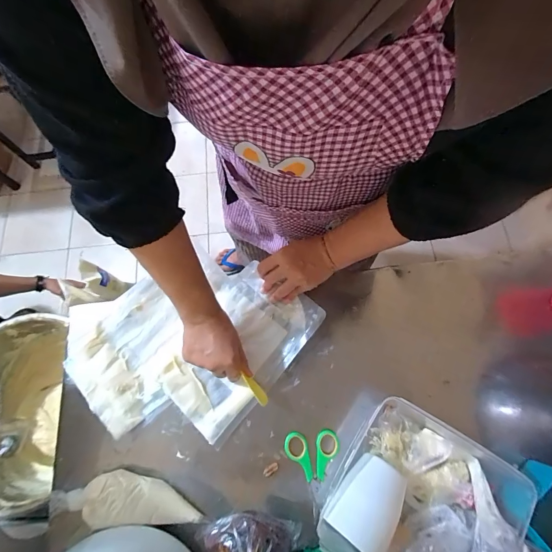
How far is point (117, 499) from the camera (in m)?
0.404
